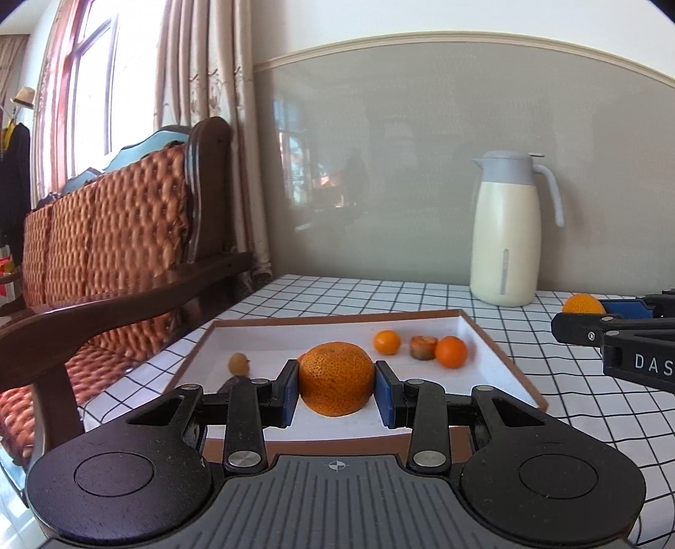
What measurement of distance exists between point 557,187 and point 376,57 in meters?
0.472

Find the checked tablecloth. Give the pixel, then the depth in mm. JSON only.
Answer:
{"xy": [422, 295], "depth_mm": 583}

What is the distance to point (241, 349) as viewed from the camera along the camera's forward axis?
40.4cm

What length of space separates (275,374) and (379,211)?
0.456 meters

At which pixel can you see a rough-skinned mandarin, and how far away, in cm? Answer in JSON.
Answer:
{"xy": [335, 378], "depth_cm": 12.8}

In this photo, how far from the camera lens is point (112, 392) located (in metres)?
0.309

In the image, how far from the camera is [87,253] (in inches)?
30.82

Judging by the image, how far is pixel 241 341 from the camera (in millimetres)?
402

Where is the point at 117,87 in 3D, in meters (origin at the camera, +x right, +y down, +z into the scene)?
(-1.027, -0.953, 0.971)

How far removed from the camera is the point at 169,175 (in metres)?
0.622

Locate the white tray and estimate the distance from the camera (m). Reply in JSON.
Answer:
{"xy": [498, 362], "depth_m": 0.291}

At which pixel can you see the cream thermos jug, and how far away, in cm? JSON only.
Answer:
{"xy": [506, 236], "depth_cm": 47.0}

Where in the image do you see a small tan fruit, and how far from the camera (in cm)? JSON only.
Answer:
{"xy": [238, 362], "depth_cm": 34.2}

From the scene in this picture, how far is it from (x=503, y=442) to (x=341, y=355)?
3.30 inches

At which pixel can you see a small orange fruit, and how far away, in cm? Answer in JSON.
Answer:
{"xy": [386, 341], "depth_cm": 38.1}

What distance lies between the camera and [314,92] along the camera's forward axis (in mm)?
638

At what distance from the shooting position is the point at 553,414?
24.7 cm

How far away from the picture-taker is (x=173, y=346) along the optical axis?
0.424 meters

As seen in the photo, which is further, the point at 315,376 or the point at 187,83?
the point at 187,83

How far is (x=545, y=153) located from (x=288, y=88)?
61.0 cm

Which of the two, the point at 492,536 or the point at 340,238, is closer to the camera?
the point at 492,536

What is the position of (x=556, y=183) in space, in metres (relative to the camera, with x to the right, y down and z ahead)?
(0.378, -0.186, 0.428)

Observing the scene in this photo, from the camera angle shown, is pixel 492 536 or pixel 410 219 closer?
pixel 492 536
